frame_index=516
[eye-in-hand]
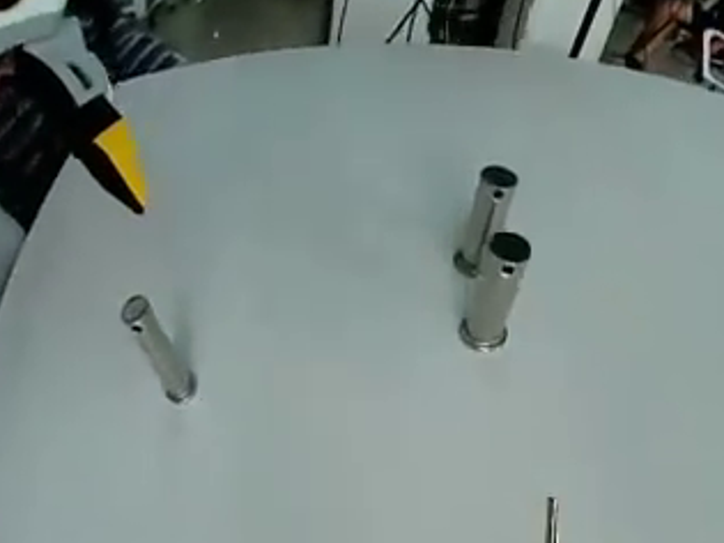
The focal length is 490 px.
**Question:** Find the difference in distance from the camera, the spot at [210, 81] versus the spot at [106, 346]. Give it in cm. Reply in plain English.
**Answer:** The additional distance from the camera to the spot at [210, 81], beyond the spot at [106, 346], is 21.0cm.

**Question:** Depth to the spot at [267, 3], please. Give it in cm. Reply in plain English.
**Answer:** Relative to the camera, the spot at [267, 3] sits at a depth of 301.1cm.

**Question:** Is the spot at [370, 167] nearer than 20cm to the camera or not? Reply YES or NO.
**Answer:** NO

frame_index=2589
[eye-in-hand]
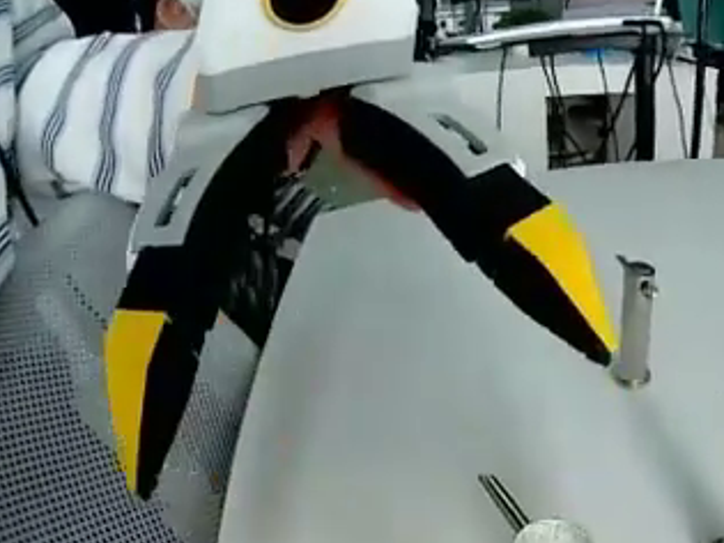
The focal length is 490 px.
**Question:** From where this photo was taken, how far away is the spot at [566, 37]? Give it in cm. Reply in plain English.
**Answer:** From the viewpoint of this photo, the spot at [566, 37] is 50.2cm away.

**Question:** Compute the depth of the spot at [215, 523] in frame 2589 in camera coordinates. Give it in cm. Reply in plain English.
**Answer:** The camera is separated from the spot at [215, 523] in frame 2589 by 22.9cm.

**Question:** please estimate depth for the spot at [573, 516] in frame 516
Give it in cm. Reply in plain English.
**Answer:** The distance from the camera to the spot at [573, 516] in frame 516 is 18.1cm.

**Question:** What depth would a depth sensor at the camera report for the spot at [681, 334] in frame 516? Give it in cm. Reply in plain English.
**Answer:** The scene depth at the spot at [681, 334] in frame 516 is 24.8cm.

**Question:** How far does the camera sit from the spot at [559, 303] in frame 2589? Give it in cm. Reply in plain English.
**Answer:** The estimated depth of the spot at [559, 303] in frame 2589 from the camera is 12.5cm.

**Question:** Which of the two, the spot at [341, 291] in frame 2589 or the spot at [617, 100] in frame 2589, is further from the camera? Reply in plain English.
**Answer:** Of the spot at [341, 291] in frame 2589 and the spot at [617, 100] in frame 2589, the one with the larger depth is the spot at [617, 100] in frame 2589.

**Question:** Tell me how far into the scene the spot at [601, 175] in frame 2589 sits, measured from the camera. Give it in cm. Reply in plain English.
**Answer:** Measured from the camera, the spot at [601, 175] in frame 2589 is 47.1cm away.

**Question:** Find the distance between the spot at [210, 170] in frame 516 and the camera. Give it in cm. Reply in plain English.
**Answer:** The spot at [210, 170] in frame 516 is at a depth of 35.4cm.

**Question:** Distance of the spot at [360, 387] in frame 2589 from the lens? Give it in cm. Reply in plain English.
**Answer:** The scene depth at the spot at [360, 387] in frame 2589 is 26.0cm.

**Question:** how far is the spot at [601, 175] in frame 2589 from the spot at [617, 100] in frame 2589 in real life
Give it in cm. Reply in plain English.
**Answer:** The distance from the spot at [617, 100] in frame 2589 to the spot at [601, 175] in frame 2589 is 182.6cm.

